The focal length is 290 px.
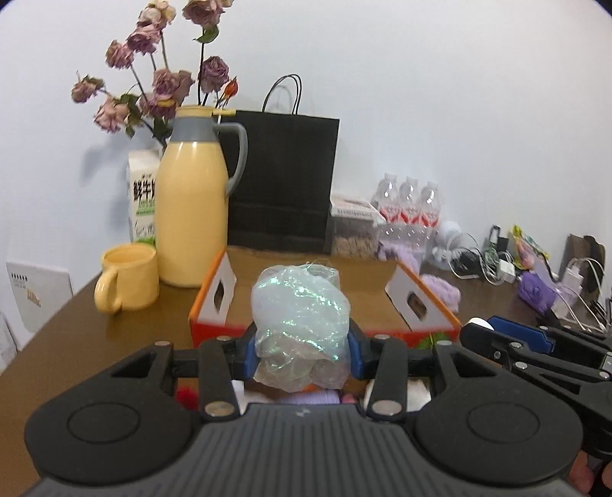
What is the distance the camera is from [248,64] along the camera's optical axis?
56.9 cm

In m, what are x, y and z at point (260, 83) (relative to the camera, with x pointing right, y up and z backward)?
(-0.104, 0.412, -0.591)

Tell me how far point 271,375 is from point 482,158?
0.847m

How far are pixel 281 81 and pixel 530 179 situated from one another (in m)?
0.836

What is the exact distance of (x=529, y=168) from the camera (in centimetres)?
69.4

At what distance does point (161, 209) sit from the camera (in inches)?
16.97

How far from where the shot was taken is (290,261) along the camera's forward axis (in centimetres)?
49.5

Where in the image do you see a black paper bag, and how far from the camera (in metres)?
[283, 179], 0.577 metres

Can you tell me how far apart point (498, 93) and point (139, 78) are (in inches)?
40.07

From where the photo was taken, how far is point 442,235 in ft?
2.307

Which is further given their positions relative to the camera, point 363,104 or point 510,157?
point 510,157

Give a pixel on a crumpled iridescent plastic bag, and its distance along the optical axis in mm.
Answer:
[302, 313], 128 mm

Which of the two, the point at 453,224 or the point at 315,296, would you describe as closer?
the point at 315,296

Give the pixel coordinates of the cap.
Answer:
[481, 325]

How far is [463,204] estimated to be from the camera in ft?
2.401

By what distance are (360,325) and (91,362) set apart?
0.388 m

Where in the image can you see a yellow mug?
[128,277]

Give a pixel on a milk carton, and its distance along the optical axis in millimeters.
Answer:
[142,198], 500 millimeters

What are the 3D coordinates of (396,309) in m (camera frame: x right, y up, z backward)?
(0.165, -0.096, -0.486)

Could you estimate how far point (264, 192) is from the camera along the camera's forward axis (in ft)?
1.922

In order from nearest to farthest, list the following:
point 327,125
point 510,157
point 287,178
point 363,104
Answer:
point 327,125
point 287,178
point 363,104
point 510,157

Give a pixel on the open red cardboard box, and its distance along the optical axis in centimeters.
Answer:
[214,294], 36.9 centimeters

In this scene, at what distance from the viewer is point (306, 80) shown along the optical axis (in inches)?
23.43
